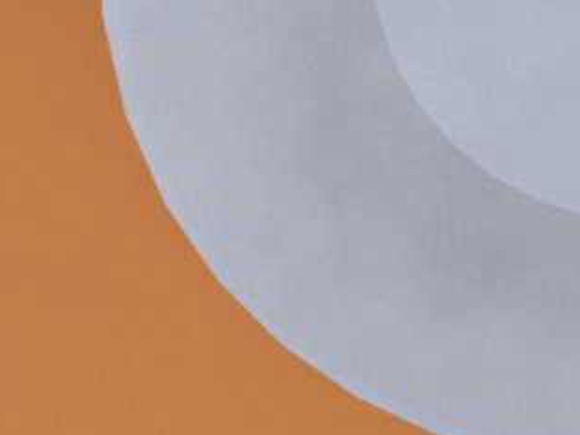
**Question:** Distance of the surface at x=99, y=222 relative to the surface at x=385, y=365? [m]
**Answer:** 0.055 m

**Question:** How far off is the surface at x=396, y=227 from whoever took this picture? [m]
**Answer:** 0.246 m

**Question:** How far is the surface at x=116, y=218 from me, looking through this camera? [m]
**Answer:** 0.255 m

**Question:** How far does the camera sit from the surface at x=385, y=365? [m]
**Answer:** 0.249 m

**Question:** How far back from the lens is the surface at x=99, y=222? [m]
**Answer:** 0.255 m

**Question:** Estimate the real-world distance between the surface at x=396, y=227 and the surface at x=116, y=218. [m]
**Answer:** 0.049 m

